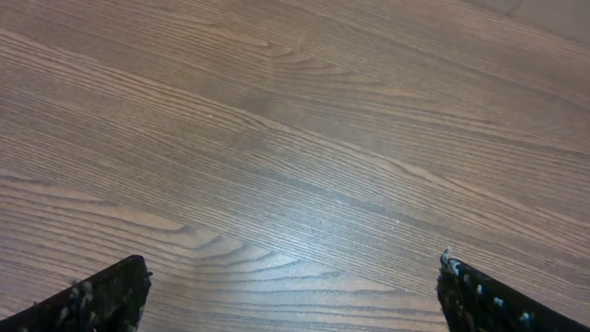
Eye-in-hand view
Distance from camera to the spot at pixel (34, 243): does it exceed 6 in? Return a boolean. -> true
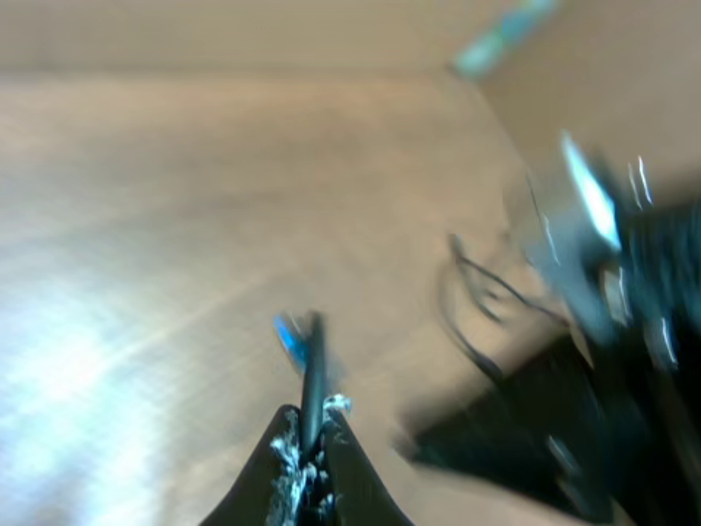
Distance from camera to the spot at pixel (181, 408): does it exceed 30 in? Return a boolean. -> false
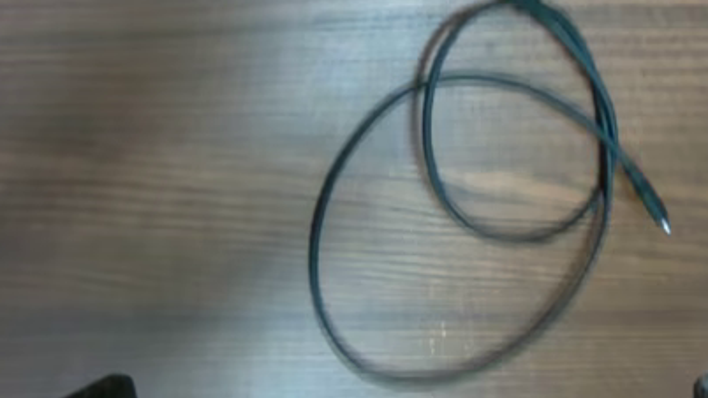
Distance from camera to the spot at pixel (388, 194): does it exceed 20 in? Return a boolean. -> false
